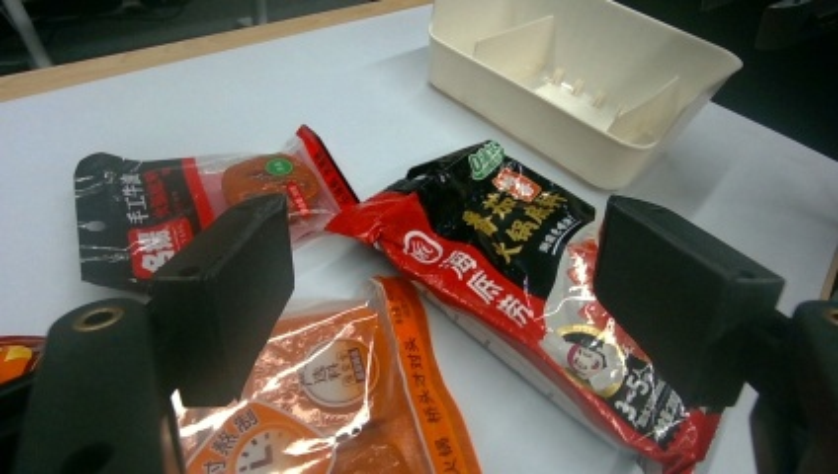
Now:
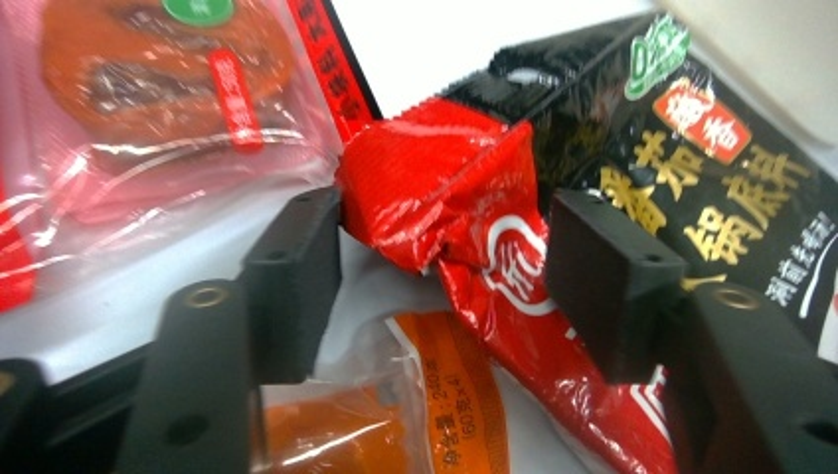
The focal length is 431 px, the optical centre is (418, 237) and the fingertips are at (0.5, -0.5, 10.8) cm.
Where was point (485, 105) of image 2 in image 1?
[401, 190]
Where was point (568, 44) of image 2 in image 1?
[441, 161]
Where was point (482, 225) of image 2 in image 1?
[400, 233]
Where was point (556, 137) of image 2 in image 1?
[435, 198]
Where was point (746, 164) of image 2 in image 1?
[537, 200]
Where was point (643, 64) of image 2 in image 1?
[479, 164]
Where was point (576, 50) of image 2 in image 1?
[444, 163]
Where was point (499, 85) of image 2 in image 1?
[410, 182]
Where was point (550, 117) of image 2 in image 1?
[429, 190]
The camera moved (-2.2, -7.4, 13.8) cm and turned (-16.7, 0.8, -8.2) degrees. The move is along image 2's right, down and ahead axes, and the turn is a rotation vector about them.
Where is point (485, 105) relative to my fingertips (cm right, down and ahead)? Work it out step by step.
Same point in image 1: (401, 190)
Lens distortion: small
With the camera's turn undone = (401, 190) rotated by (16.7, -0.8, 8.2) degrees = (410, 52)
Parallax in x = 410 - 485 = -75 px
Pixels from centre = 410 - 418 = -8 px
Depth = (focal length · move right - pixels from centre · move ahead) / parallax = (431 · (-2.2) - (-8) · 13.8) / (-75) = (-948.2 - (-110.4)) / (-75) = -837.8 / (-75) = 11.2 cm
Right of the camera = (x - centre x) · depth / focal length = (485 - 418) · 11.2 / 431 = 1.7 cm
Down from the camera = (y - centre y) · depth / focal length = (105 - 237) · 11.2 / 431 = -3.4 cm
From the fingertips = (right, down, depth) - fingertips = (1.7, -3.4, 11.2) - (0.5, -0.5, 10.8) = (1.2, -2.9, 0.4) cm
Is that point where the fingertips would close? no
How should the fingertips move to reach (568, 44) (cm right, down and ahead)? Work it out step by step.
Same point in image 1: (441, 161)
Lens distortion: small
With the camera's turn undone = (441, 161) rotated by (16.7, -0.8, 8.2) degrees = (458, 25)
Parallax in x = 458 - 568 = -110 px
Pixels from centre = 458 - 418 = 40 px
Depth = (focal length · move right - pixels from centre · move ahead) / parallax = (431 · (-2.2) - 40 · 13.8) / (-110) = (-948.2 - 552) / (-110) = -1500.2 / (-110) = 13.6 cm
Right of the camera = (x - centre x) · depth / focal length = (568 - 418) · 13.6 / 431 = 4.7 cm
Down from the camera = (y - centre y) · depth / focal length = (44 - 237) · 13.6 / 431 = -6.1 cm
From the fingertips = (right, down, depth) - fingertips = (4.7, -6.1, 13.6) - (0.5, -0.5, 10.8) = (4.2, -5.6, 2.8) cm
Is that point where the fingertips would close? no
